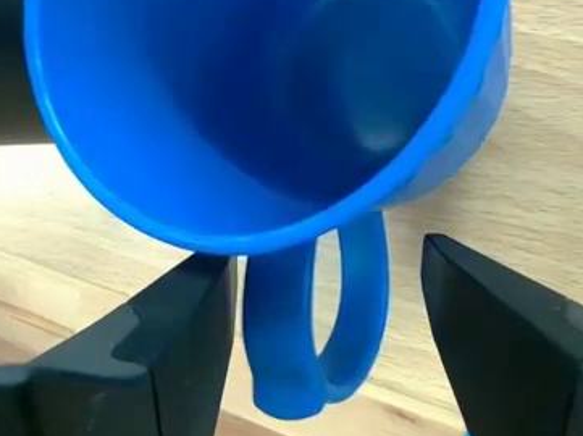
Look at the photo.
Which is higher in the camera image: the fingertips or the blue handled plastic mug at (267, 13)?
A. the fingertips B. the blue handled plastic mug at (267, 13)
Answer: B.
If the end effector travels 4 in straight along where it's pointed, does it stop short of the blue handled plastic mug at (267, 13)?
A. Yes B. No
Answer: B.
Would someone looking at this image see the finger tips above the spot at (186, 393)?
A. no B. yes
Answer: B.
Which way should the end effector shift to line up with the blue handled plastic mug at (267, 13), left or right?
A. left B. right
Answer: A.
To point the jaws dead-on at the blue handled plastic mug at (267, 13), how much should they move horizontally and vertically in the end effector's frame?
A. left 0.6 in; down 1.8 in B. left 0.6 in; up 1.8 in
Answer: B.
